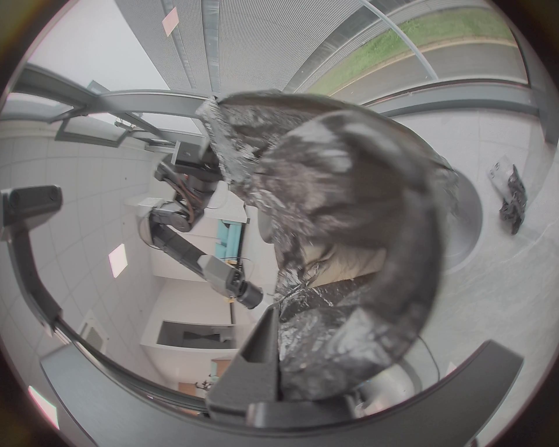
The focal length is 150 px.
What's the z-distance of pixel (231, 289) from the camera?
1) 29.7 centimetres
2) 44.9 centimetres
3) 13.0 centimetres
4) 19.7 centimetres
2
